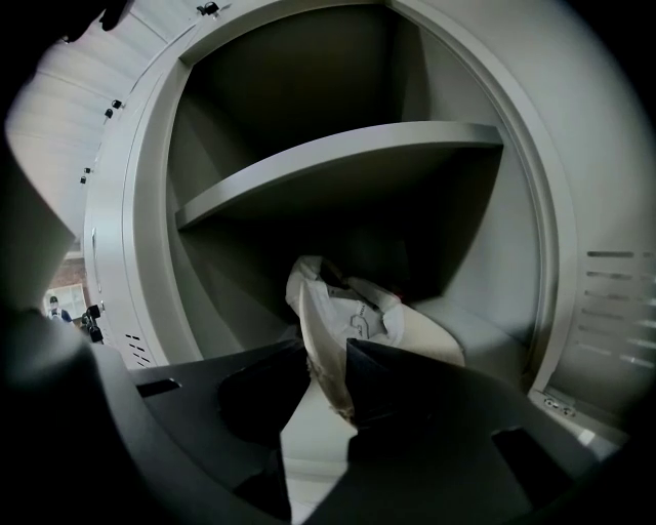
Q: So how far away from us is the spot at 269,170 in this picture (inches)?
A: ~3.8 inches
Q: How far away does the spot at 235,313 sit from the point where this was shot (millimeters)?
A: ~180 millimeters
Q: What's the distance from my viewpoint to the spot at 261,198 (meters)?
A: ~0.153 meters
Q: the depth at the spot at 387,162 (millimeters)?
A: ~130 millimeters
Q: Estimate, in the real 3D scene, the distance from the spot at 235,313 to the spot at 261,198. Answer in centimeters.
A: ~14.8 centimeters
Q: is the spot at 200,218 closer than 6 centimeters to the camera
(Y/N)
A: N
